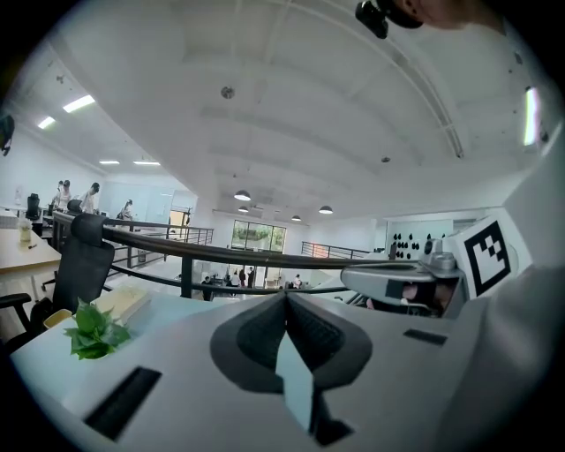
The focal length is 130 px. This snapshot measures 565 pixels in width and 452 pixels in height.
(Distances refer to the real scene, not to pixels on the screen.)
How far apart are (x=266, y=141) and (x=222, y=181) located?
10.504 feet

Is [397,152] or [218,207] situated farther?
[218,207]

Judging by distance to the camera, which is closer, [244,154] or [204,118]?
[204,118]

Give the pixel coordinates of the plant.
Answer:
(93, 331)

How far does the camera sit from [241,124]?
2717 millimetres

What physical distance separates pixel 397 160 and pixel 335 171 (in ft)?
6.285

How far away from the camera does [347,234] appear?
526.2cm

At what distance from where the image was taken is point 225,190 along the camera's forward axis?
6187 mm

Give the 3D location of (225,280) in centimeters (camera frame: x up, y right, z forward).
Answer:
(-271.4, -283.7, 615.3)

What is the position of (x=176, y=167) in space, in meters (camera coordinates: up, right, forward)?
(1.323, -2.358, 2.367)

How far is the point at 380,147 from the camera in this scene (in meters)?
2.575

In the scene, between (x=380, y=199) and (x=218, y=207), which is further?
(x=218, y=207)

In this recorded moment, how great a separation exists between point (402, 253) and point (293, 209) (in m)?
5.472

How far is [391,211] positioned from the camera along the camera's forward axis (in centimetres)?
332.7

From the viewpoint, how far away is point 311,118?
7.759 ft

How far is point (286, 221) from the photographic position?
720.6 centimetres

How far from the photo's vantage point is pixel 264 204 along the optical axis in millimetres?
6737

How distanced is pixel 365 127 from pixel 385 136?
1.719ft
